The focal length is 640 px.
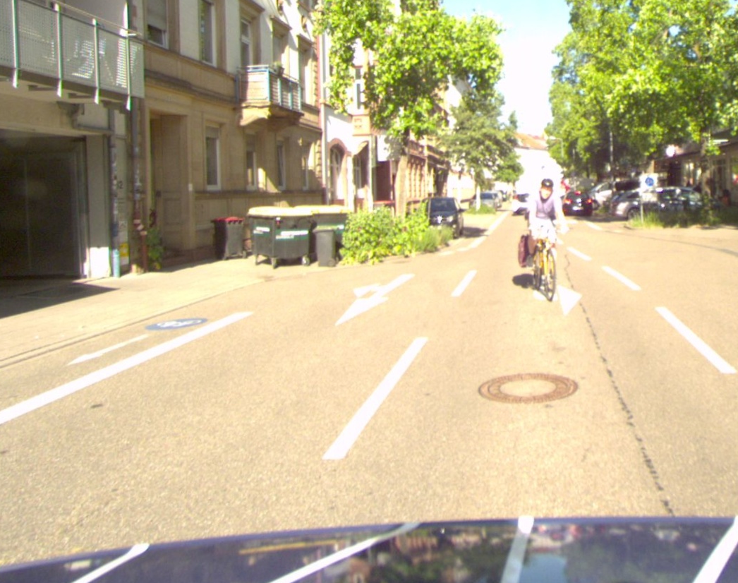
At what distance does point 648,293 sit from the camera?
30.7 feet

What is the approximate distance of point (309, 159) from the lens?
24.9 m

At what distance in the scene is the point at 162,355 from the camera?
8312 mm

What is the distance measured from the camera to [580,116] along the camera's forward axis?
58116 mm

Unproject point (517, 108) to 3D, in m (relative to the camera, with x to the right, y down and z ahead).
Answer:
(9.61, -11.68, 39.31)

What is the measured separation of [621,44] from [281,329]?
104 feet

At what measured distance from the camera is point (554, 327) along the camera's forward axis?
759cm

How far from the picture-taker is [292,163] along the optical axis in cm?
2273

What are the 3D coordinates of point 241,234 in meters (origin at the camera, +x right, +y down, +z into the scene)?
(-2.89, -1.47, 17.10)

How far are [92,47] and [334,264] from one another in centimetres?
649

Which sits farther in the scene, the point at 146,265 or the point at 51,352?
the point at 146,265

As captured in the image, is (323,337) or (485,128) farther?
(485,128)

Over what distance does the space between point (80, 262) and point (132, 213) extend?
1.29 m

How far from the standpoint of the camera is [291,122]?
67.6ft

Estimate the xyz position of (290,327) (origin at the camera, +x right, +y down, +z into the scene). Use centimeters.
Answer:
(-90, 43, 916)

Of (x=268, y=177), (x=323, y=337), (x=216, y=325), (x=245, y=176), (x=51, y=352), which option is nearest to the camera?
(x=323, y=337)

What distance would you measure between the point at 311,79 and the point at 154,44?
9306mm

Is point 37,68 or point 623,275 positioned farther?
point 623,275

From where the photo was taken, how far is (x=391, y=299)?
10778 mm

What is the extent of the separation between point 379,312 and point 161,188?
8.86 meters

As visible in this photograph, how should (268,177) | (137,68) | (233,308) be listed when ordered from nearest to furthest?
(233,308) → (137,68) → (268,177)

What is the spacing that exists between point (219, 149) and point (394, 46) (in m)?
5.68

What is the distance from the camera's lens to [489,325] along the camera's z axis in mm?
8054
